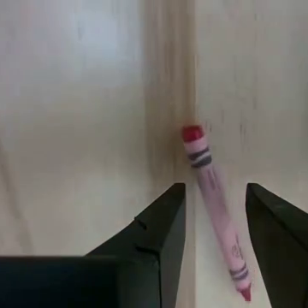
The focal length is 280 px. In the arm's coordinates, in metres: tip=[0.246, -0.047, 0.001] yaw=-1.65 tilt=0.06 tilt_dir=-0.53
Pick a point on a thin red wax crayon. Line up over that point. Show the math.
Thin red wax crayon: pixel (216, 209)
Going straight down, the gripper lands at: (220, 189)
Offset right in the picture ≈ -0.001 m
Offset up in the picture ≈ -0.010 m
Picture right, in the arm's axes = (cos(yaw), sin(yaw)) = (cos(-1.65), sin(-1.65)) = (-0.079, -0.997)
Picture up, in the arm's axes = (-sin(yaw), cos(yaw)) = (0.997, -0.079)
Move = offset right × picture right + offset up × picture up = -0.001 × (-0.079, -0.997) + (-0.010) × (0.997, -0.079) = (-0.010, 0.002) m
New position = tip + move = (0.246, -0.047) + (-0.010, 0.002) = (0.236, -0.045) m
Distance to move = √((-0.010)² + 0.002²) = 0.010 m
Lined up before moving (within 0.02 m)? 0.010 < 0.02, so yes
